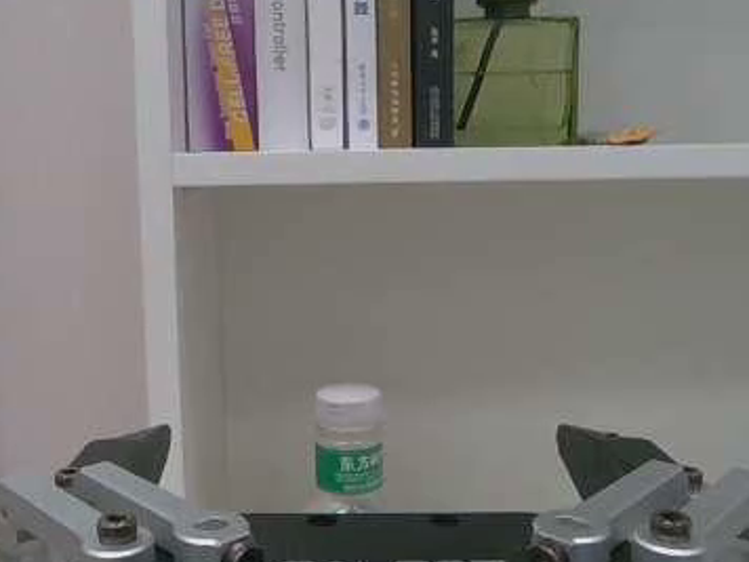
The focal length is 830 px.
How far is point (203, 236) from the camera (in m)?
0.568
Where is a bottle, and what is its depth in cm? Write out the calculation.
Location: (350, 409)
Edges: (314, 447), (381, 449)
Apparent size = sqrt((381 - 314)**2 + (449 - 447)**2) = 67 px
True size ~ 3.9 cm
Distance = focal length * true size / apparent size = 830 * 3.9 / 67 = 48.3 cm
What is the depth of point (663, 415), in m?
0.709
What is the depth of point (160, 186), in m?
0.440
